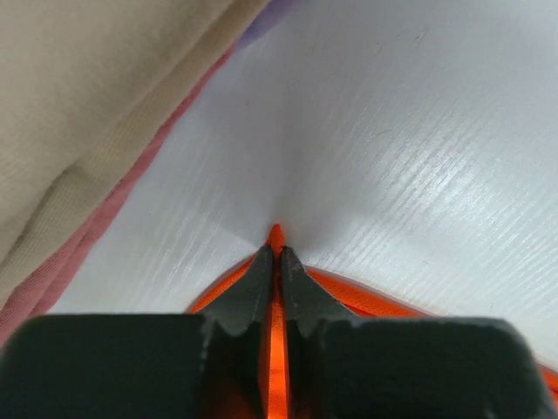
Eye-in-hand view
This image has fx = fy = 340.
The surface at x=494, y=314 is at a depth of 6 inches.
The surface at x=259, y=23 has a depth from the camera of 4 inches.
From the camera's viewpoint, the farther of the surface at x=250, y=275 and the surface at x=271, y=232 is the surface at x=271, y=232.
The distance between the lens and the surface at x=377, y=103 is 5 inches.
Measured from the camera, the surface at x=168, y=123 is 5 inches away.
